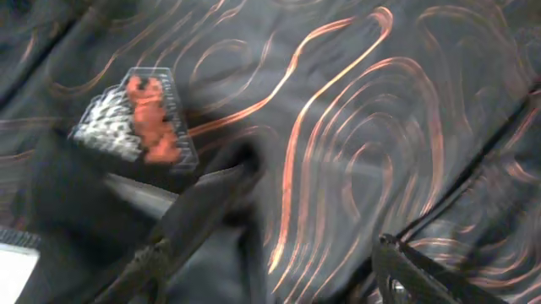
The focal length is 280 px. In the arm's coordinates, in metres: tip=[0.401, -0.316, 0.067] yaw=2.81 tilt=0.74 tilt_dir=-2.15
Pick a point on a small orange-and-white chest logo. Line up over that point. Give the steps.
Small orange-and-white chest logo: pixel (139, 118)
Where the gripper would land: (245, 238)
Offset right in the image ~ -0.067 m
Offset up in the image ~ 0.070 m
Image right, in the arm's axes = (cos(yaw), sin(yaw)) = (cos(2.81), sin(2.81)) = (-0.946, 0.326)
Image up, in the arm's axes = (-sin(yaw), cos(yaw)) = (-0.326, -0.946)
Move = offset right * image right + offset up * image up = -0.067 * (-0.946, 0.326) + 0.070 * (-0.326, -0.946) = (0.041, -0.088) m
Target = tip + move = (0.401, -0.316) + (0.041, -0.088) = (0.442, -0.404) m
Length of the move = sqrt(0.041**2 + (-0.088)**2) = 0.097 m
Lined up before moving (within 0.02 m)? 0.097 >= 0.02, so no
